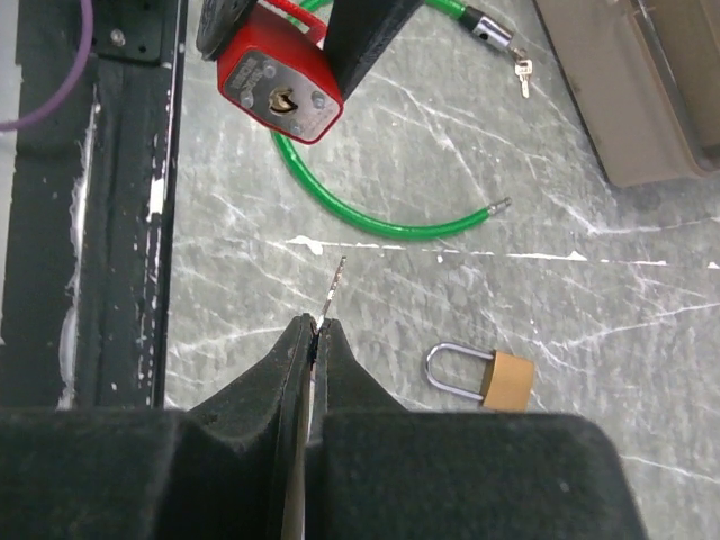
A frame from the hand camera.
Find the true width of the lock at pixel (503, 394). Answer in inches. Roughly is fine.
Roughly 2 inches.

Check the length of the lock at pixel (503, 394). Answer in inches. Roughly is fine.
Roughly 4 inches.

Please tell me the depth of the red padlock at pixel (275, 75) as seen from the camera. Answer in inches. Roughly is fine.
Roughly 5 inches.

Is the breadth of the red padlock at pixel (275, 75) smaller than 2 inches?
Yes.

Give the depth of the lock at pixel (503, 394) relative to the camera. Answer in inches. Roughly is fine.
Roughly 19 inches.

